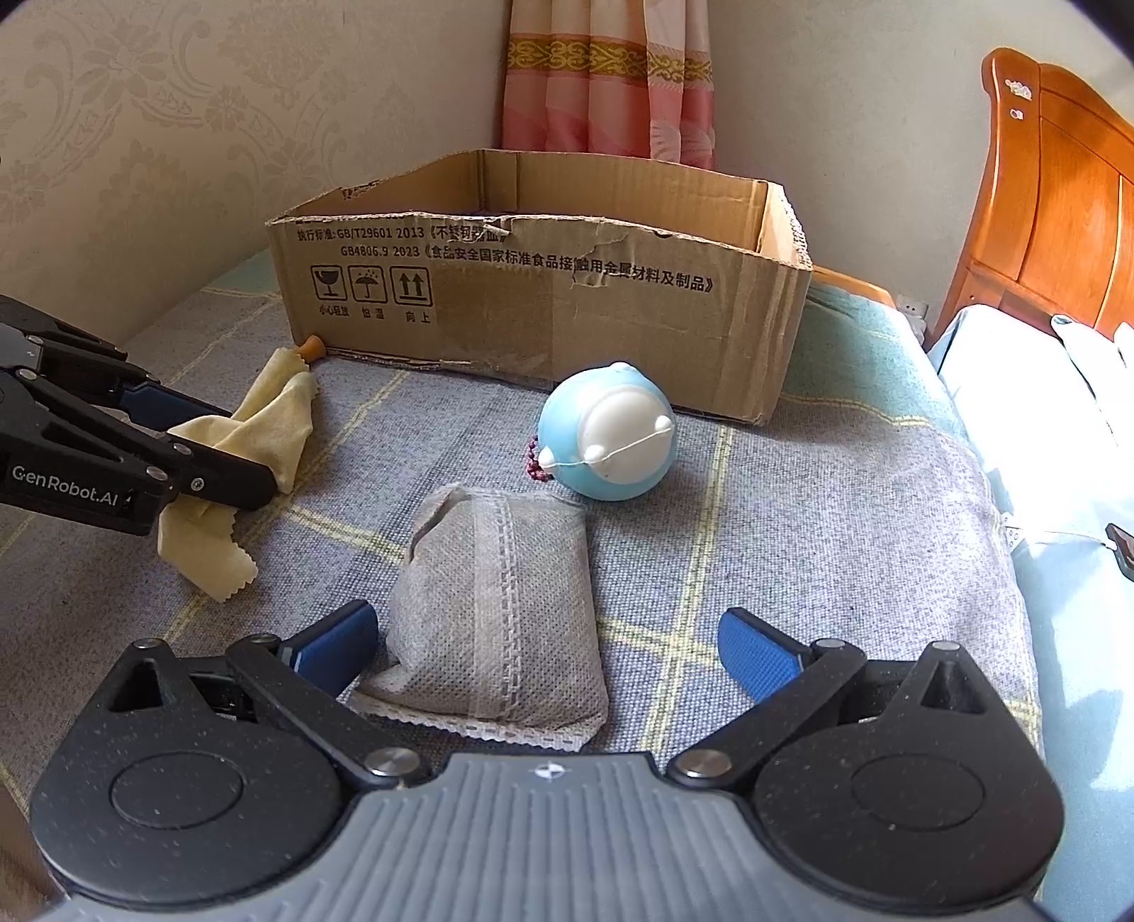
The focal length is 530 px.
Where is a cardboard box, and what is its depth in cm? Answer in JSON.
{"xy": [502, 264], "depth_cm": 19.8}
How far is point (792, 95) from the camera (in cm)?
80.5
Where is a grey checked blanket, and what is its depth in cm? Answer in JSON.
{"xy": [848, 520], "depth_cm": 18.2}
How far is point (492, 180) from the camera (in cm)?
39.6
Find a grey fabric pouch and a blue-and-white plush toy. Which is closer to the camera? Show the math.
Grey fabric pouch: pixel (494, 638), depth ≈ 13.0 cm
Blue-and-white plush toy: pixel (608, 430), depth ≈ 16.1 cm
Comparison: 13.0 < 16.1
Closer to the camera: grey fabric pouch
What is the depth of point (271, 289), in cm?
33.4
